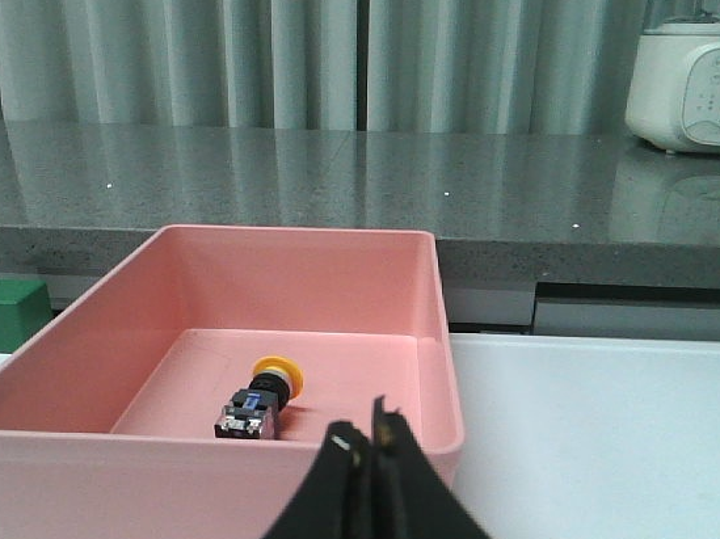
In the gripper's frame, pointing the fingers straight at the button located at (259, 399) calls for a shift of 6.9 centimeters left and 14.4 centimeters down.
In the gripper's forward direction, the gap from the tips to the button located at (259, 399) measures 27.4 centimeters.
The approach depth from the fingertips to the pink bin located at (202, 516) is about 14.6 centimeters.
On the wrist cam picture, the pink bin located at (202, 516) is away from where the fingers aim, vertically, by 13.2 centimeters down.
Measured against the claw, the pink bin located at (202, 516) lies left.
